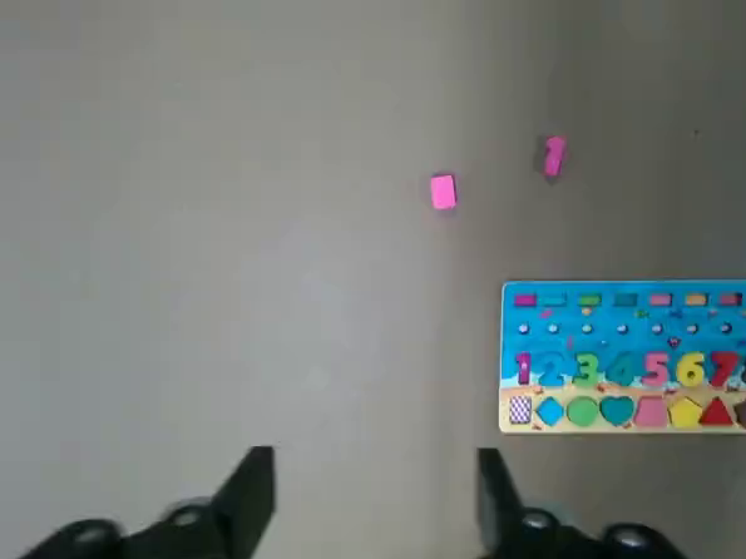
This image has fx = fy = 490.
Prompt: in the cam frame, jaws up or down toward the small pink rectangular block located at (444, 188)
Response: up

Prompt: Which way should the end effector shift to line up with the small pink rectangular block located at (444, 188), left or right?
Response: right

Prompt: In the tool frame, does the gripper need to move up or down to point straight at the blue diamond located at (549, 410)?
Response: down

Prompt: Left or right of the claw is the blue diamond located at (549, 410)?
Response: right

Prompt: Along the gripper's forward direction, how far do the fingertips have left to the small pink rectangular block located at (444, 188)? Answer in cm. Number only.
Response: 36.6

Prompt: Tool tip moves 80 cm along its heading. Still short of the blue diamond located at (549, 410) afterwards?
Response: nope

